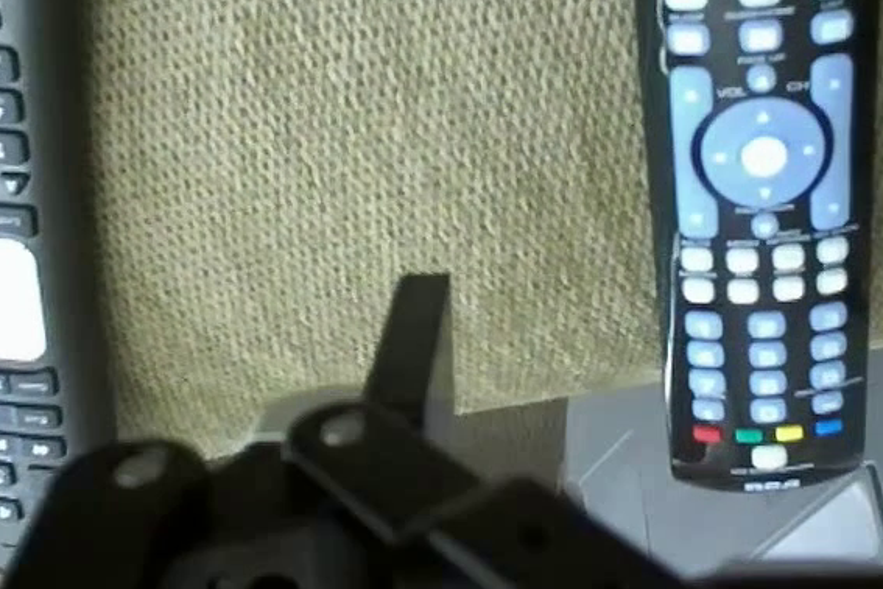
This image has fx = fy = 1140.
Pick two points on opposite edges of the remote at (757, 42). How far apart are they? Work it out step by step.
Physical size ≈ 4.6 cm
Opposite edges: (639, 42), (874, 42)
Size in the image = 874 − 639 = 235 px
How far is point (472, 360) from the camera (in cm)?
31.3
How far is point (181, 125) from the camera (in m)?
0.274
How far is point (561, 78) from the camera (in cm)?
25.8
